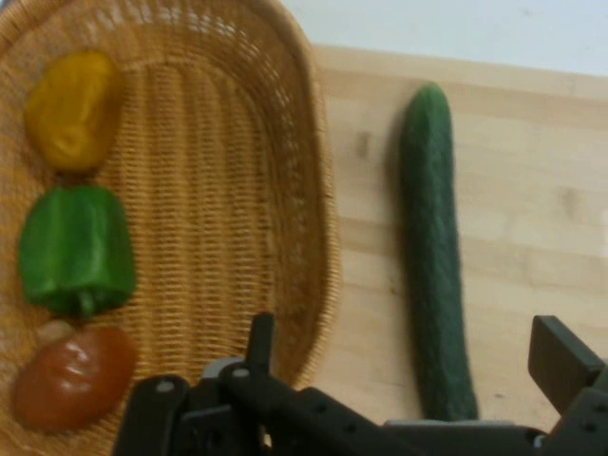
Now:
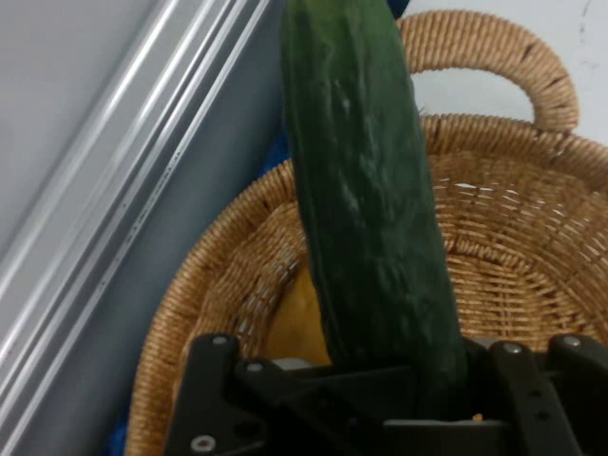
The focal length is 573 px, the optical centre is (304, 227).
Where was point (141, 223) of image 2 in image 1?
out of view
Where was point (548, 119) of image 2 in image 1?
out of view
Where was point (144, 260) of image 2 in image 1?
out of view
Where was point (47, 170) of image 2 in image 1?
out of view
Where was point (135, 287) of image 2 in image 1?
out of view
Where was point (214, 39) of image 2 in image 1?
out of view
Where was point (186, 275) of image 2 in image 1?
out of view
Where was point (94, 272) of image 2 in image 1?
out of view
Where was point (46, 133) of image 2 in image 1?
out of view
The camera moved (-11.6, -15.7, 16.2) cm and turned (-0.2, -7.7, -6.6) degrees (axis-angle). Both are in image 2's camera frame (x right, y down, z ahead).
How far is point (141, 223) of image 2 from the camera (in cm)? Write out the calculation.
Match in image 1: out of view, so can't triangulate
Depth by eye ~ 46.6 cm
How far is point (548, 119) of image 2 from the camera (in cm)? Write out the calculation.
Match in image 1: out of view, so can't triangulate
Depth by eye ~ 24.0 cm
